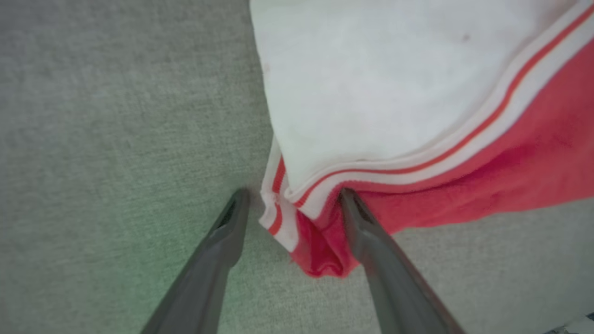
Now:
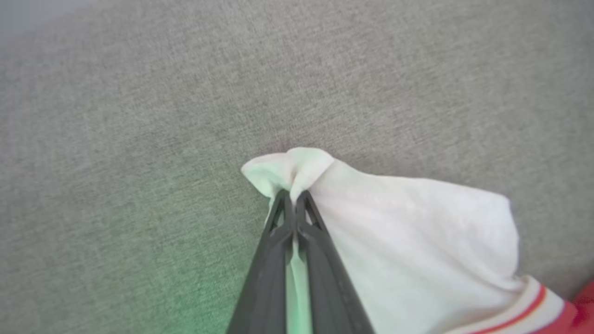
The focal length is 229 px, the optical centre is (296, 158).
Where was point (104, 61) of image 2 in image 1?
out of view
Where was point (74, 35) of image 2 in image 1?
out of view
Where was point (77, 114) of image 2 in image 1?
out of view
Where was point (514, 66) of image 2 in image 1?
out of view
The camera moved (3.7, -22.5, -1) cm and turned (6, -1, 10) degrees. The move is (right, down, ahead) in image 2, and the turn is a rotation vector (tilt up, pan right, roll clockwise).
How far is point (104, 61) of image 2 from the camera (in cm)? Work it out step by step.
In image 1: out of view, so can't triangulate
Depth by eye ≈ 12.3 cm
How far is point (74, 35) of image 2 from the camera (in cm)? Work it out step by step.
In image 1: out of view, so can't triangulate
Depth by eye ≈ 12.4 cm
